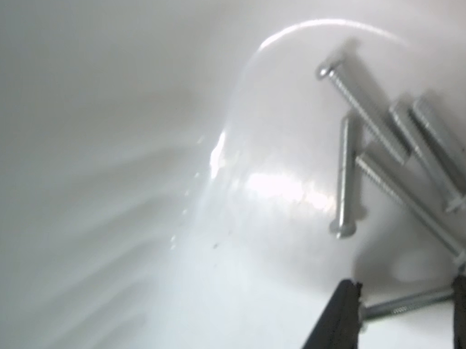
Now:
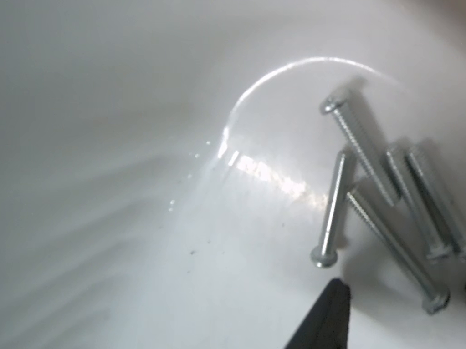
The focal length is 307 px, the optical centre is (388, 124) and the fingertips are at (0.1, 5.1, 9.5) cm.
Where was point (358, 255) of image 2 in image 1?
[376, 221]
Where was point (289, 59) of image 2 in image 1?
[280, 27]
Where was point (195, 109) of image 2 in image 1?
[196, 96]
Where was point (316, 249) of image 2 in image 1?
[334, 221]
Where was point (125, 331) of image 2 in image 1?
[161, 333]
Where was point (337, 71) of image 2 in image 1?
[330, 35]
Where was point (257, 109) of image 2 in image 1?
[256, 86]
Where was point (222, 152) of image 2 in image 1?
[228, 136]
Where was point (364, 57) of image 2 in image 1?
[354, 15]
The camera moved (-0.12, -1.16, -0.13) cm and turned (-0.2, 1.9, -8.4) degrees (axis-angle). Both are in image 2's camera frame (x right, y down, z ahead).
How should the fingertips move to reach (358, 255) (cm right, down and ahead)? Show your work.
Same point in image 1: (376, 221)
Lens distortion: small
Corrected for the turn = (376, 221) rotated by (0.2, -1.9, 8.4) degrees = (352, 217)
Disparity in y = 217 − 255 = -38 px
Pixels from centre = 217 − 124 = 93 px
Depth = (focal length × move down − pixels from centre × move ahead) / disparity = (307 × (-1.16) − 93 × (-0.13)) / (-38) = (-356.12 − (-12.09)) / (-38) = -344.03 / (-38) = 9.1 cm
Right of the camera ≈ -0.9 cm
Down from the camera ≈ 3.6 cm
Offset = (right, down, depth) − fingertips = (-0.9, 3.6, 9.1) − (0.1, 5.1, 9.5) = (-1.0, -1.5, -0.4) cm
Between the fingers? maybe
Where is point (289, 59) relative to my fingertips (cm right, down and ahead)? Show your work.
Same point in image 1: (280, 27)
Lens distortion: small
Corrected for the turn = (280, 27) rotated by (0.2, -1.9, 8.4) degrees = (284, 9)
Disparity in y = 9 − 59 = -50 px
Pixels from centre = 9 − 124 = -115 px
Depth = (focal length × move down − pixels from centre × move ahead) / disparity = (307 × (-1.16) − (-115) × (-0.13)) / (-50) = (-356.12 − 14.95) / (-50) = -371.07 / (-50) = 7.4 cm
Right of the camera = (x − centre x) × depth / focal length = (289 − 388) × 7.4 / 307 = -2.4 cm
Down from the camera = (y − centre y) × depth / focal length = (59 − 124) × 7.4 / 307 = -1.6 cm
Offset = (right, down, depth) − fingertips = (-2.4, -1.6, 7.4) − (0.1, 5.1, 9.5) = (-2.5, -6.7, -2.1) cm
Between the fingers? no
